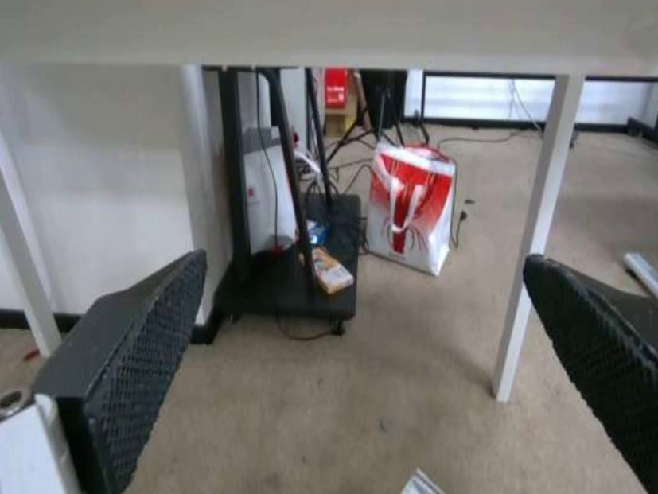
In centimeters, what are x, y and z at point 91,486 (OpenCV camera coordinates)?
(-4.1, 3.1, 6.7)

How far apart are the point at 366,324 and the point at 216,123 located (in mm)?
618

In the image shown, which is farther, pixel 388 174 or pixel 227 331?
pixel 388 174

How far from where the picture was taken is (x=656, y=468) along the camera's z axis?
2.97 inches

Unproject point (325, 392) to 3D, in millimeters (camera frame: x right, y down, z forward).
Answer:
(-9, 276, 971)

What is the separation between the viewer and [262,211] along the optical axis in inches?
46.06

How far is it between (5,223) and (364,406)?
0.924m

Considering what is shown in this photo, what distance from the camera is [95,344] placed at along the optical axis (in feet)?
0.244

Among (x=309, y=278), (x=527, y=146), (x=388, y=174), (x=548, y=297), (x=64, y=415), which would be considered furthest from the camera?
(x=527, y=146)

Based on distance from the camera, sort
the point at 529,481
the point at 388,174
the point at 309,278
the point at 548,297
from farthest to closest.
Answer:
the point at 388,174 → the point at 309,278 → the point at 529,481 → the point at 548,297

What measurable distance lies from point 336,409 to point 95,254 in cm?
70.8

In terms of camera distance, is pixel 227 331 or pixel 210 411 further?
pixel 227 331

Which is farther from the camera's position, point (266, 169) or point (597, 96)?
point (597, 96)

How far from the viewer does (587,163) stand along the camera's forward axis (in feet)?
7.470

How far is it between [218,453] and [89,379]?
0.864 metres

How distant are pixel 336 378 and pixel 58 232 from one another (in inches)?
31.12

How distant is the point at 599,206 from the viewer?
1822mm

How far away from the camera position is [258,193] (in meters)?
1.152

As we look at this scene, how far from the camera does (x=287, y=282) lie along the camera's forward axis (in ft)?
3.894

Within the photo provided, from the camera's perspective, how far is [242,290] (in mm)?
1157

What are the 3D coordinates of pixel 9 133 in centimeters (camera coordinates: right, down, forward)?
(-77.5, -20.8, 92.7)

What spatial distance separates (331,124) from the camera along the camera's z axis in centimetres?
250.9

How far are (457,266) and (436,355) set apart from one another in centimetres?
42.5
